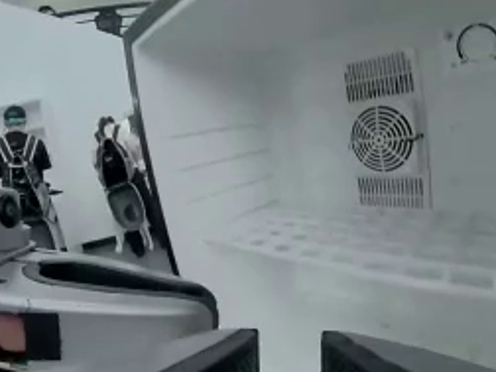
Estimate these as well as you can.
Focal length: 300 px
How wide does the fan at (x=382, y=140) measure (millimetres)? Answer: 79 millimetres
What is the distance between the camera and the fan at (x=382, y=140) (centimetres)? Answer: 34.0 centimetres
